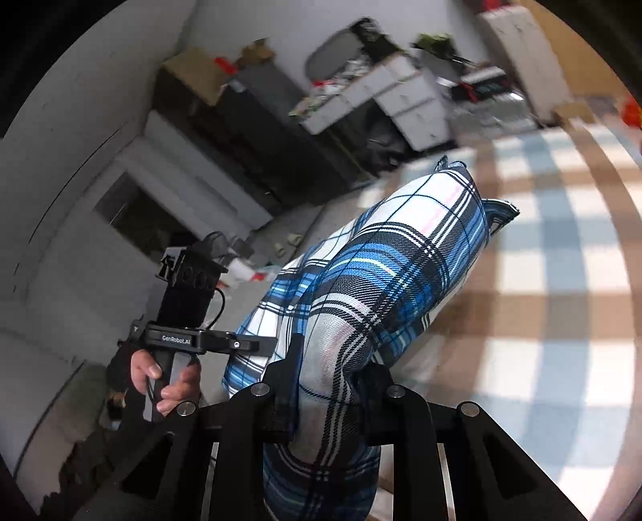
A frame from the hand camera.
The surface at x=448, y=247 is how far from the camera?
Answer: 11.0cm.
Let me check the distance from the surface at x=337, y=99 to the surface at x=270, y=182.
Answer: 117.0cm.
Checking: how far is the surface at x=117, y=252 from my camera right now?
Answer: 179.9cm.
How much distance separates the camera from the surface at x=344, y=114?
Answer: 133.1cm.
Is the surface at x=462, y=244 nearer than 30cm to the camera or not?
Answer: Yes.
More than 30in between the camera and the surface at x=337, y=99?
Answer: Yes.
